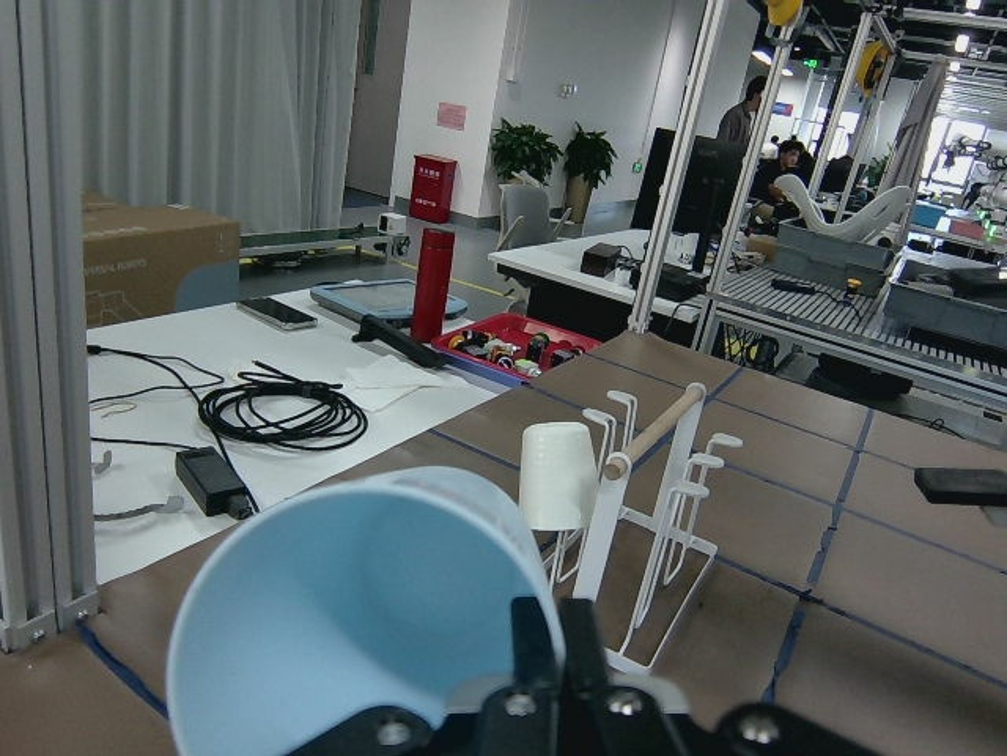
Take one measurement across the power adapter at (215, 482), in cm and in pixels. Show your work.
Real size: about 5.0 cm
Opposite edges: (194, 498), (232, 471)
Apparent size = sqrt((232 - 194)^2 + (498 - 471)^2) = 47 px
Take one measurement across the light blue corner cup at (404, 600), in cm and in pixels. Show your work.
Real size: about 8.0 cm
Opposite edges: (170, 648), (543, 573)
Apparent size = sqrt((543 - 170)^2 + (648 - 573)^2) = 380 px
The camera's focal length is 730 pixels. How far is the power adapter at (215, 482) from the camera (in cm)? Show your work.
Depth = focal length * real size / apparent size = 730 * 5.0 / 47 = 77.7 cm
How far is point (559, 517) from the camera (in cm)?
60.1
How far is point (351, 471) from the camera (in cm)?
80.4
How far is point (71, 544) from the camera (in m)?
0.509
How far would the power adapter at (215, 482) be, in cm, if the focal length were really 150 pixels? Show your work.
Depth = focal length * real size / apparent size = 150 * 5.0 / 47 = 16.0 cm
